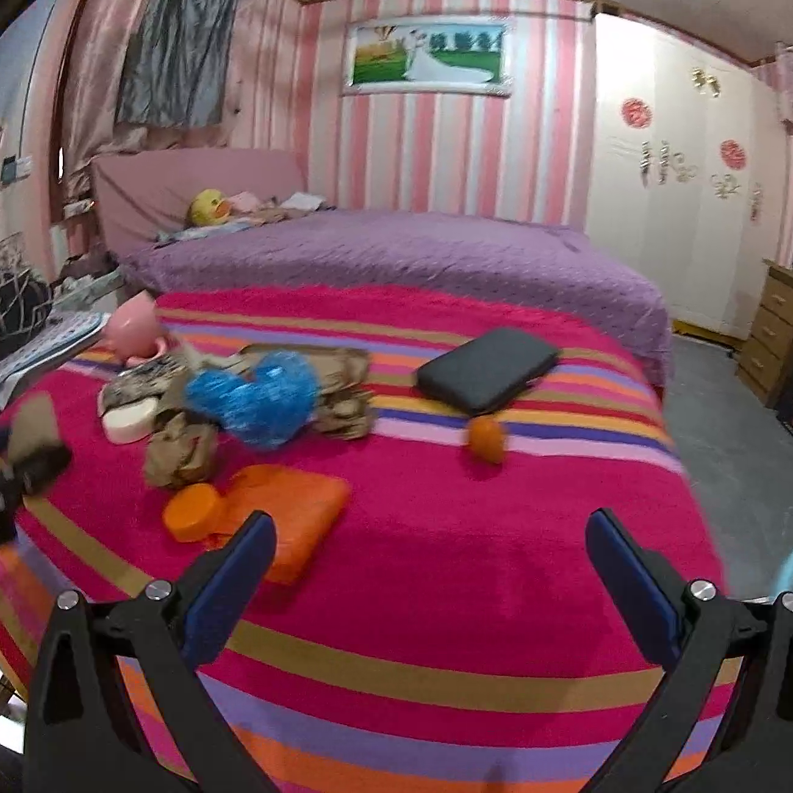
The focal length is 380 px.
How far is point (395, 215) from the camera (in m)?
2.003
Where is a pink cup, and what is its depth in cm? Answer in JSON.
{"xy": [131, 330], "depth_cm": 32.3}
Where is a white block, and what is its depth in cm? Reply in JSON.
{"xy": [125, 424], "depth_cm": 23.9}
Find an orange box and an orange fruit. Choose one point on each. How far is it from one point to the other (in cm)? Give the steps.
Orange box: pixel (287, 519), depth: about 17.8 cm
Orange fruit: pixel (484, 440), depth: about 25.4 cm
Gap across the image: about 11.6 cm
Depth gap = 25.4 - 17.8 = 7.6 cm
Straight-line distance = sqrt(gap across the image^2 + depth gap^2) = sqrt(11.6^2 + 7.6^2) = 13.9 cm
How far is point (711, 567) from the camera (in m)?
0.179
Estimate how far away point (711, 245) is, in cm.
182.5
